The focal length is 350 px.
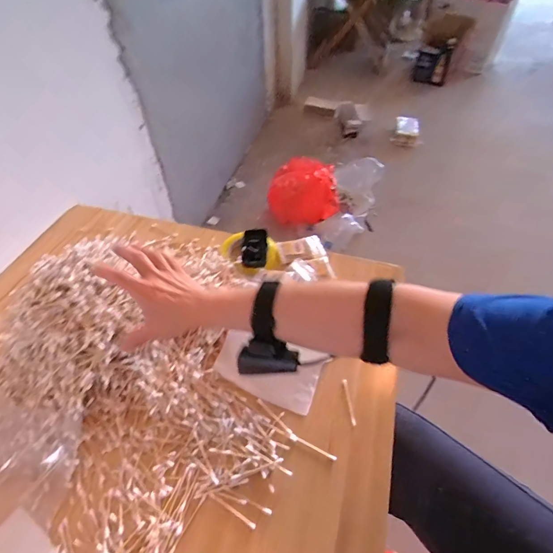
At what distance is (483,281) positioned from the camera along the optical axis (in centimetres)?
168.9

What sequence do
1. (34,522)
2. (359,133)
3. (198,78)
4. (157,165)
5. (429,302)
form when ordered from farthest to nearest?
(359,133)
(198,78)
(157,165)
(34,522)
(429,302)

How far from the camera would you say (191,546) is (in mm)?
438

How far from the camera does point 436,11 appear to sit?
1.73 meters

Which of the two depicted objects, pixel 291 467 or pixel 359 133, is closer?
pixel 291 467

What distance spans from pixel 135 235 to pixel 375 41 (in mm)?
1764

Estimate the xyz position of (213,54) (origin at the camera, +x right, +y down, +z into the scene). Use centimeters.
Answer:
(-26.9, -95.5, 152.3)

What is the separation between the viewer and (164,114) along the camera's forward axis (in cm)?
153.3

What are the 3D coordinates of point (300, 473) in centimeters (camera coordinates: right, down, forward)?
(3.4, 27.5, 48.7)

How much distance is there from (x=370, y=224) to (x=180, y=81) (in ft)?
3.34

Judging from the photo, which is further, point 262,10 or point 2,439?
point 262,10

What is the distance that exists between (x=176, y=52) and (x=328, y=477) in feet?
5.17

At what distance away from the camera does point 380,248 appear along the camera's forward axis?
1630 millimetres

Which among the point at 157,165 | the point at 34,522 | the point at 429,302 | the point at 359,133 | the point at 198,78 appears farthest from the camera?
the point at 359,133

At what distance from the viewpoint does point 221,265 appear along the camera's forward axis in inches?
27.03

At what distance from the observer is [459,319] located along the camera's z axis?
27.8 centimetres

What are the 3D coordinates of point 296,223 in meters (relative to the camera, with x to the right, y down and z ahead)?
(0.084, -0.217, 1.434)

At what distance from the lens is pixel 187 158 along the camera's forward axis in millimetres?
1734

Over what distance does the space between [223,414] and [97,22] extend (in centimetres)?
93.3

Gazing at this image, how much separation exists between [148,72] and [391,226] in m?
1.18

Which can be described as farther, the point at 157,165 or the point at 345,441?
the point at 157,165

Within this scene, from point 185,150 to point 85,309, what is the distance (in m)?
1.40

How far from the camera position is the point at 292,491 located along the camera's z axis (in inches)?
18.74
